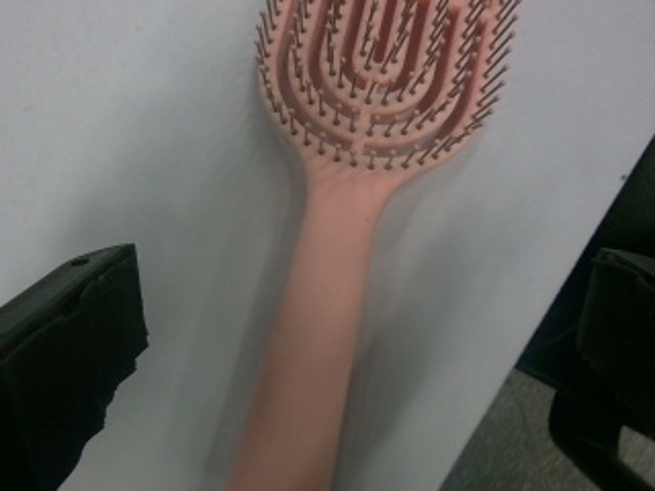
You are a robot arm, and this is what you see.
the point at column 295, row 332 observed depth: 12.2 cm
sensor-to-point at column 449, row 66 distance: 12.8 cm
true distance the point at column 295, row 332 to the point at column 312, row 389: 1.6 cm
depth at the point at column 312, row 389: 12.1 cm
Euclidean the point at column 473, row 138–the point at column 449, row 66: 2.6 cm
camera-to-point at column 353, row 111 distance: 12.6 cm
